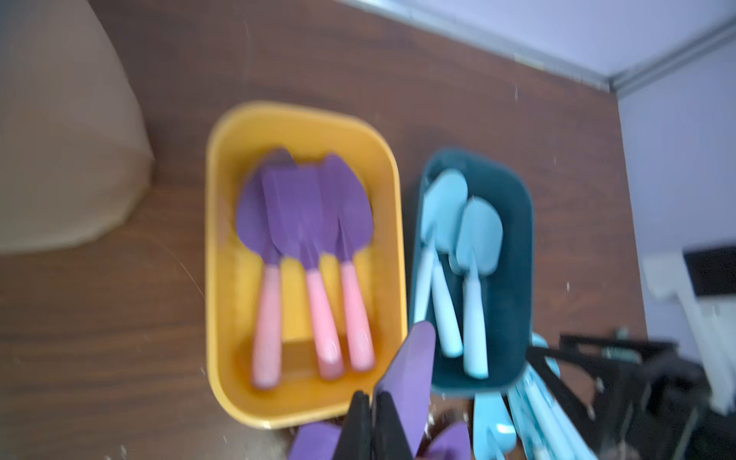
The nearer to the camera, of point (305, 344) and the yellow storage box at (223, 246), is the yellow storage box at (223, 246).
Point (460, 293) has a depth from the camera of 33.7 cm.
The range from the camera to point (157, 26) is 26.0 cm.
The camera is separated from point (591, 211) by 47.9 cm.
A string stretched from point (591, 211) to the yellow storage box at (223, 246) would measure 60.3 cm.
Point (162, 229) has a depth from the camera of 24.0 cm.
